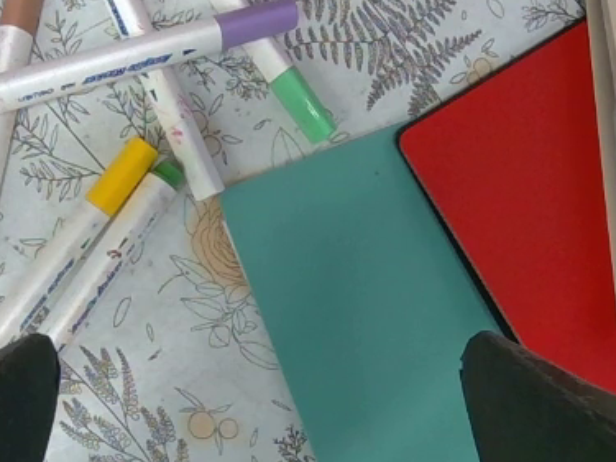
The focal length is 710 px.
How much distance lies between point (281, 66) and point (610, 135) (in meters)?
0.142

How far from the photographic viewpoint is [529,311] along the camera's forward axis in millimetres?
295

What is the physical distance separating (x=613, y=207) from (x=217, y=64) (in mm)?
174

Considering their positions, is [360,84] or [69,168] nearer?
[69,168]

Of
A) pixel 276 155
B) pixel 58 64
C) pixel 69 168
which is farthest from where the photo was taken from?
pixel 276 155

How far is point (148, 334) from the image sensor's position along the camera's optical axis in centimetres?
27.3

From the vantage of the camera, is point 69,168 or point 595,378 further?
point 595,378

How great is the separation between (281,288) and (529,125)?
125 millimetres

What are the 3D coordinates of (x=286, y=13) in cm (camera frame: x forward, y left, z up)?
(26.5, 0.8, 8.0)

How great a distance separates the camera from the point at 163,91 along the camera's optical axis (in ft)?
0.867

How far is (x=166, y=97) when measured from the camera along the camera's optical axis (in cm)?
26.5

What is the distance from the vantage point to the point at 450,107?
0.975 ft

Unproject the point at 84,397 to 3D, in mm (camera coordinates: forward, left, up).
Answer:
(267, 86, -64)

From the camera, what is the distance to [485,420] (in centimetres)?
13.6

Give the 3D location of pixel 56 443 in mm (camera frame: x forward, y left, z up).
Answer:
(264, 97, -81)

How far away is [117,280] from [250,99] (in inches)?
3.48

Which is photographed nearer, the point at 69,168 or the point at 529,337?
the point at 69,168

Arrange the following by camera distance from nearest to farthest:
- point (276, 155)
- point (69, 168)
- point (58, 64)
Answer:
point (58, 64) → point (69, 168) → point (276, 155)

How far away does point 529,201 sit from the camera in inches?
11.86

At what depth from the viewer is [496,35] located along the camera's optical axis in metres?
0.313

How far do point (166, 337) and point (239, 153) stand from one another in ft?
0.256

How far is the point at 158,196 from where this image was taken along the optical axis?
263mm
